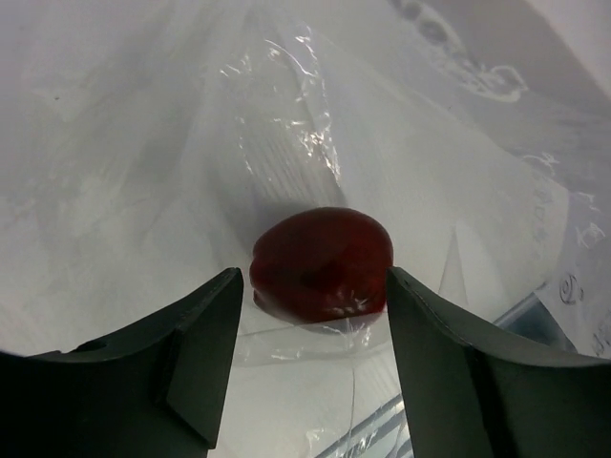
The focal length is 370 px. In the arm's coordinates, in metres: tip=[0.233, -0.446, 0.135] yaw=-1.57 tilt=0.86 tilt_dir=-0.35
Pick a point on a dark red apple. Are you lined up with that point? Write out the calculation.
Dark red apple: at (319, 266)
Going straight down, the gripper lands at: (269, 253)
Offset right in the picture ≈ 0.024 m
Offset up in the picture ≈ -0.006 m
Picture right, in the arm's axes = (cos(yaw), sin(yaw)) = (cos(-1.57), sin(-1.57)) = (0.001, -1.000)
Picture up, in the arm's axes = (-sin(yaw), cos(yaw)) = (1.000, 0.001)
Move = offset right * picture right + offset up * picture up = 0.024 * (0.001, -1.000) + (-0.006) * (1.000, 0.001) = (-0.006, -0.024) m
Goal = tip + move = (0.233, -0.446) + (-0.006, -0.024) = (0.227, -0.470) m
Distance to move = sqrt((-0.006)^2 + (-0.024)^2) = 0.025 m
Lined up (within 0.02 m)? 0.025 >= 0.02, so no
